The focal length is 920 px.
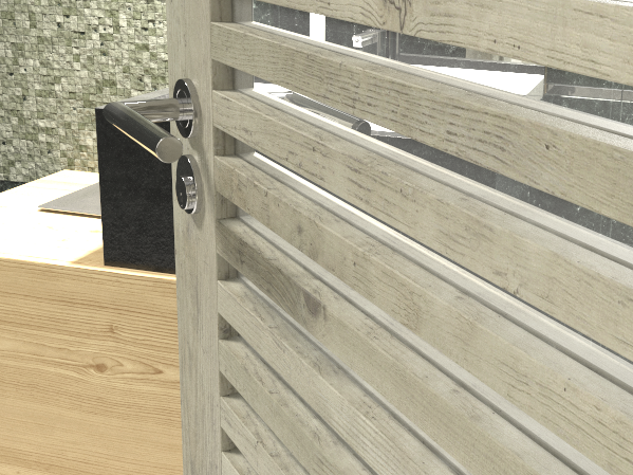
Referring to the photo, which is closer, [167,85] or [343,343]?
[343,343]

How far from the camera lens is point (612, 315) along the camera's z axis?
437 mm

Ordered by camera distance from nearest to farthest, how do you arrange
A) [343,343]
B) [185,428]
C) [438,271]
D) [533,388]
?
[533,388], [438,271], [343,343], [185,428]

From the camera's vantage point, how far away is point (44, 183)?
2.57m

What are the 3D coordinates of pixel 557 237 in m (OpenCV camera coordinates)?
(0.13, 0.00, 0.50)

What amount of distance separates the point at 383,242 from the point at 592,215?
0.24 meters

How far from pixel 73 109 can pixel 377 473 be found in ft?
6.97

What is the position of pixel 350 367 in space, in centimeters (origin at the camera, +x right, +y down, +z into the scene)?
(3, 10, 72)

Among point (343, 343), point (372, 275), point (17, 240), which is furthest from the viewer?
point (17, 240)

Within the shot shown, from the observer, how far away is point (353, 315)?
730 mm

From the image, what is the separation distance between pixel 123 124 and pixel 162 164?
97cm

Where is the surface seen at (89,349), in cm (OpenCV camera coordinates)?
(-45, 23, 203)

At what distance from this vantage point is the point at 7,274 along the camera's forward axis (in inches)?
80.5

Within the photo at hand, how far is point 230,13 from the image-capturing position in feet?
2.99

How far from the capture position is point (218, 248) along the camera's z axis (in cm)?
97

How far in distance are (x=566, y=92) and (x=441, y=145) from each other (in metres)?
0.10

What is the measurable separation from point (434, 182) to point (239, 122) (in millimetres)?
311

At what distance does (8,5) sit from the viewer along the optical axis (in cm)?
262

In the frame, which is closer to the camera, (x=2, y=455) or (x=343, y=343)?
(x=343, y=343)

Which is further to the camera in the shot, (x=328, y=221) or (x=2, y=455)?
(x=2, y=455)

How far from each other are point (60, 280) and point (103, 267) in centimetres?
9

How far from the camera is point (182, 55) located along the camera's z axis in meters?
1.00

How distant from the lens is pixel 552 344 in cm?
52
